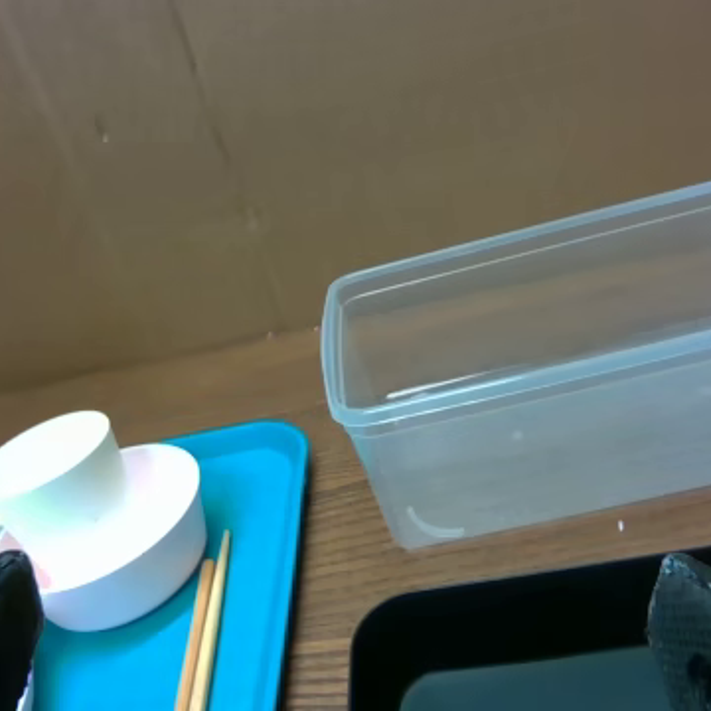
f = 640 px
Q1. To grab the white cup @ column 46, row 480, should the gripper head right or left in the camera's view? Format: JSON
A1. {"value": "left"}

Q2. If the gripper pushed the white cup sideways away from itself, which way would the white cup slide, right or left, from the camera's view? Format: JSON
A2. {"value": "left"}

